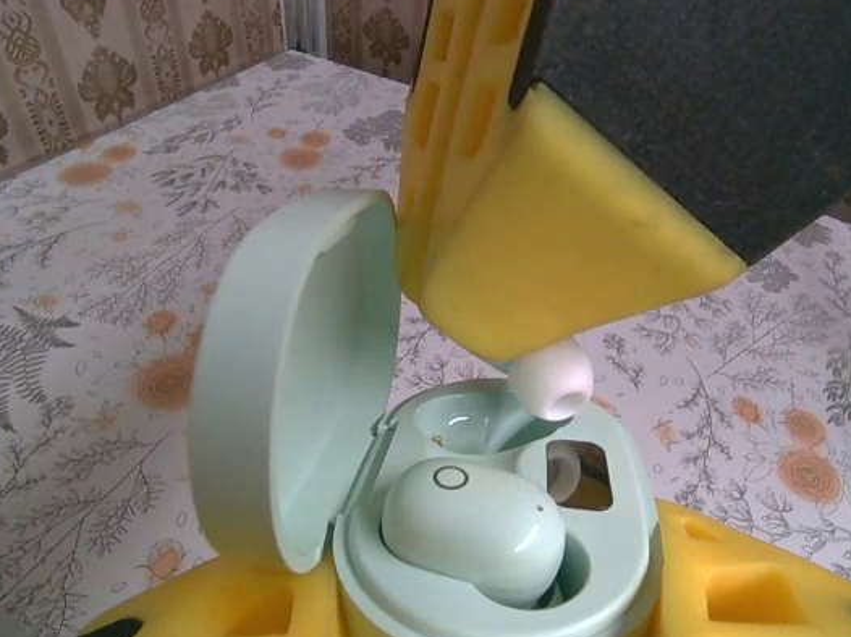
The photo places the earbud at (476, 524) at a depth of 7 cm.
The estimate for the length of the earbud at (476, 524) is 2 cm.
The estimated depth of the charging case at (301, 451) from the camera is 8 cm.
